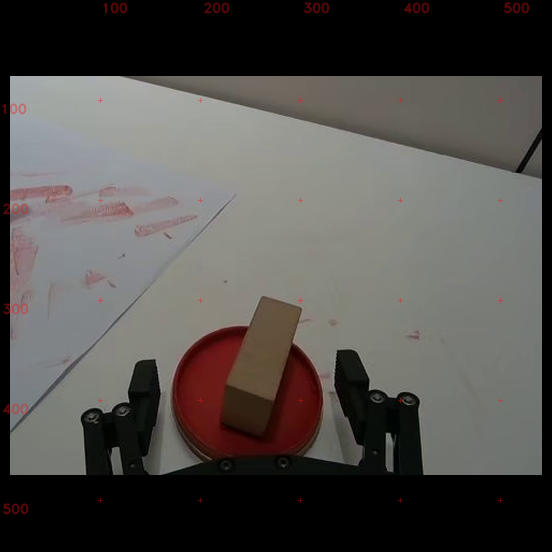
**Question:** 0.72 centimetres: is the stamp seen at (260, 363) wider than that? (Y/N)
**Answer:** Y

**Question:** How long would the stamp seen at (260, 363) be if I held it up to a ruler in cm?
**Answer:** 5.2 centimetres

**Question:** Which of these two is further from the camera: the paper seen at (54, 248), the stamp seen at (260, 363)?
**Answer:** the paper

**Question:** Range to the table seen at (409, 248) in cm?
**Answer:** 27.4 centimetres

